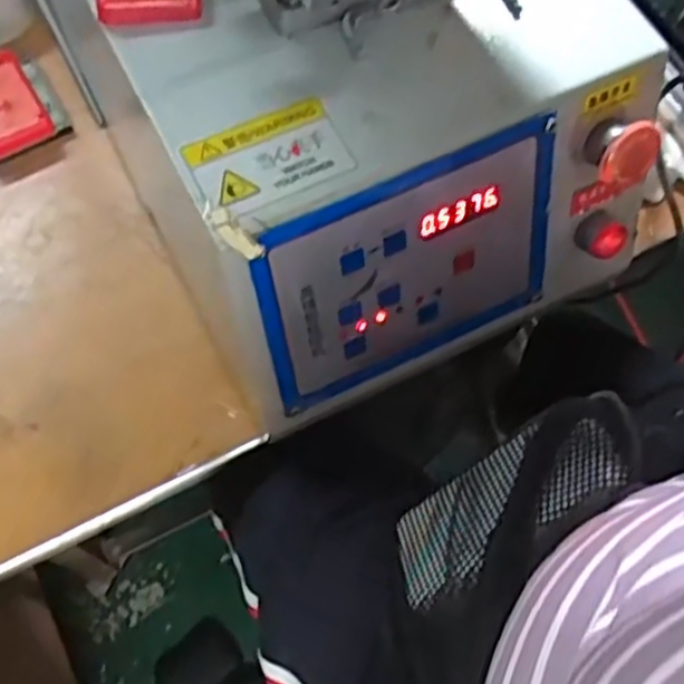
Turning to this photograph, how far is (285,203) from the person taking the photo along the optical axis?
39.2cm

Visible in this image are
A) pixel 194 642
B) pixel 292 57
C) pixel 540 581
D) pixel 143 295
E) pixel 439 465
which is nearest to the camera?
pixel 540 581

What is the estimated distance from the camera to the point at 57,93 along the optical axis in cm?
61.0

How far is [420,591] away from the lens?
0.455 meters

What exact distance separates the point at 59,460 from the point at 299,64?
29.5 cm

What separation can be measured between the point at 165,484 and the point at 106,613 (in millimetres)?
699

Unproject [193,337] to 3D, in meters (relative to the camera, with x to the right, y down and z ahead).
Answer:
(-0.105, -0.003, 0.547)

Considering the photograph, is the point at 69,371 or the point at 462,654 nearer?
the point at 462,654

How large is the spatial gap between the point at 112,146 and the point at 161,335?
0.514 feet

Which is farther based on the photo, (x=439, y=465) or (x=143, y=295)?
(x=439, y=465)

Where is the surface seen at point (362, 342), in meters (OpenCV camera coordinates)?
(0.010, 0.000, 0.476)

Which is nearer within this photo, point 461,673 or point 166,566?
point 461,673

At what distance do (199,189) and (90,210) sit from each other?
212mm

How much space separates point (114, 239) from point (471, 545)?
320 mm

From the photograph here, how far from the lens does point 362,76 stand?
0.424 meters

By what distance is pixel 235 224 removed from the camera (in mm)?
386

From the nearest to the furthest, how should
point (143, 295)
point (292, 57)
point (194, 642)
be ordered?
point (292, 57) → point (143, 295) → point (194, 642)

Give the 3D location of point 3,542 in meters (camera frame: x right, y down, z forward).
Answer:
(-0.217, 0.128, 0.491)

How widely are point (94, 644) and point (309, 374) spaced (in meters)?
0.809

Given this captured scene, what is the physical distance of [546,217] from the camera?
1.609 feet

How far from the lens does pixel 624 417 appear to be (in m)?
0.437

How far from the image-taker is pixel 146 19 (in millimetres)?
414

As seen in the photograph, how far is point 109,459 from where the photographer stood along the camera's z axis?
516 millimetres
